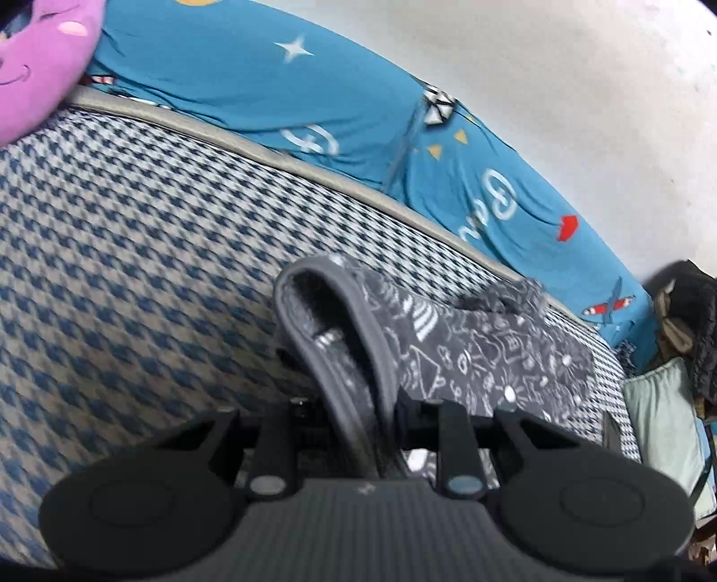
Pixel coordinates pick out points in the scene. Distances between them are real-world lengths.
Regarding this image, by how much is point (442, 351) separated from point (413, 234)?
0.966ft

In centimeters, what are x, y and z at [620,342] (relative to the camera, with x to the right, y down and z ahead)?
(73.8, 10.0, 75.4)

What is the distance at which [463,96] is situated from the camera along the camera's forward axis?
16.96 inches

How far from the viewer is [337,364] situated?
106mm

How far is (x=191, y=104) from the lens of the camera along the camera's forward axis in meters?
0.319

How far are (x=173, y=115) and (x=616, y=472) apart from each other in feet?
1.545

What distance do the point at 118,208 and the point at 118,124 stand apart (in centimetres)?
14.1

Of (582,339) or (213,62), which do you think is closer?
(213,62)

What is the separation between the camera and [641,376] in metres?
0.595

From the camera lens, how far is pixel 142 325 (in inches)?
7.79

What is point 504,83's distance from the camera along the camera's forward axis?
16.00 inches

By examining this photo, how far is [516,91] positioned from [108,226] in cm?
57.5

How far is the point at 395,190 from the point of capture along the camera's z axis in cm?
43.3

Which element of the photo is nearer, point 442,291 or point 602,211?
point 442,291

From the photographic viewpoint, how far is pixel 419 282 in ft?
1.281

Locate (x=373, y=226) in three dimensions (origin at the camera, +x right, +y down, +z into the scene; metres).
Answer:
(0.010, -0.100, 0.399)

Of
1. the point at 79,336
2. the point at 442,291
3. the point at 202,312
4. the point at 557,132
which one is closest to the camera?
the point at 79,336

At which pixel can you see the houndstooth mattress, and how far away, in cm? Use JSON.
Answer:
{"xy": [135, 278], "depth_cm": 21.0}
